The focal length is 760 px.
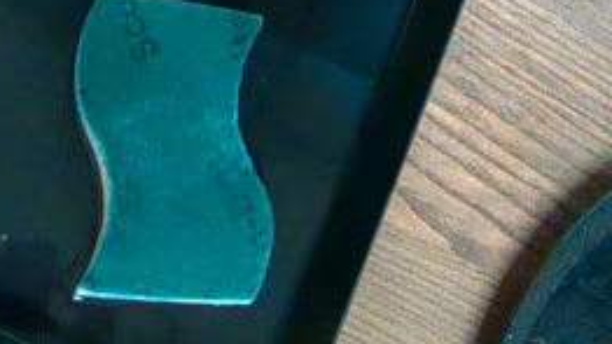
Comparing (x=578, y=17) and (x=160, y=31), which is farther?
(x=578, y=17)

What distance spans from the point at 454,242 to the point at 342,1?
0.396ft

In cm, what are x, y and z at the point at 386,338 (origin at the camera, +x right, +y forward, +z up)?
(3.3, 34.1, -7.1)

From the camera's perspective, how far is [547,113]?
386mm

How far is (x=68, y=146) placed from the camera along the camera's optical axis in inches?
11.74

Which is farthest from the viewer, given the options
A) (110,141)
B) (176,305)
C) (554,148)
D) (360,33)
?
(554,148)

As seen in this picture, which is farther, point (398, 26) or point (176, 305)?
point (398, 26)

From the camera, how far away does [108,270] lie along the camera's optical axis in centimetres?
27.2

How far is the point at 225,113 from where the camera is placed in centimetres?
29.5

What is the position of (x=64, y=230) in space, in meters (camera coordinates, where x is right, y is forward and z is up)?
(-0.096, 0.294, -0.023)

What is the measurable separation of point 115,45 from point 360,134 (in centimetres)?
11.9

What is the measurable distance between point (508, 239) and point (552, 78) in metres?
0.085

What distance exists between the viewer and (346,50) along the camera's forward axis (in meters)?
0.348

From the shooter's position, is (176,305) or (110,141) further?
(176,305)

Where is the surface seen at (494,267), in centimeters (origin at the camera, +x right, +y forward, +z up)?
(8.4, 36.4, -4.3)

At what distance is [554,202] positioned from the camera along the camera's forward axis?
38.1 cm

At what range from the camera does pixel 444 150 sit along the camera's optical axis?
1.189 feet

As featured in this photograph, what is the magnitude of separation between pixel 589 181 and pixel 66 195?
0.819 ft

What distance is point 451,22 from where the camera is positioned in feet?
1.065

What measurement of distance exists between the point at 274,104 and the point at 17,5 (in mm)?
117

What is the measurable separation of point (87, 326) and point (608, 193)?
0.240 metres

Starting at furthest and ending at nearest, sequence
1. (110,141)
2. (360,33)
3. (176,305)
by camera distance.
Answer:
(360,33) > (176,305) > (110,141)

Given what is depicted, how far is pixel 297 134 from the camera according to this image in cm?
33.5
